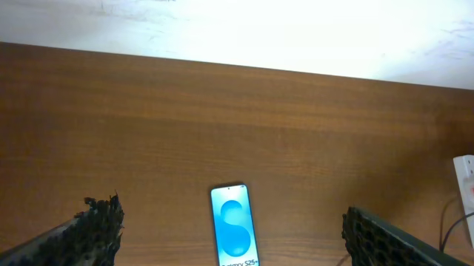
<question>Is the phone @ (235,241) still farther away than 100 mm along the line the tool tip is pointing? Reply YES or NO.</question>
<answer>YES</answer>
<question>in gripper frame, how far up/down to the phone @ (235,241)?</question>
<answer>down by 309 mm</answer>
